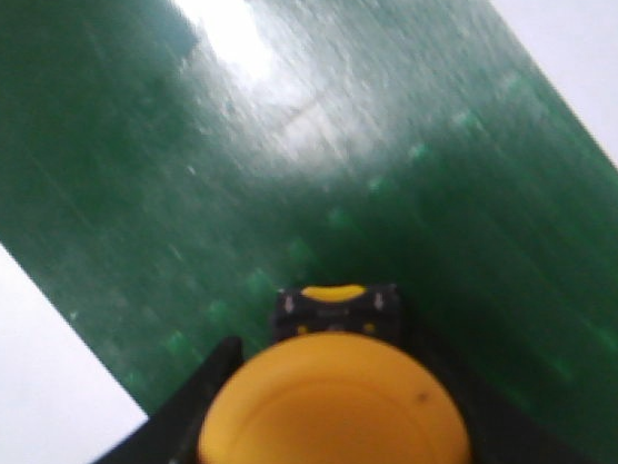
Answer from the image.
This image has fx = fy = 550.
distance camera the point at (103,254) about 15.7 centimetres
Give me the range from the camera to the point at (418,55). about 14.5 centimetres
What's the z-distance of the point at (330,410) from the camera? about 7.9 centimetres
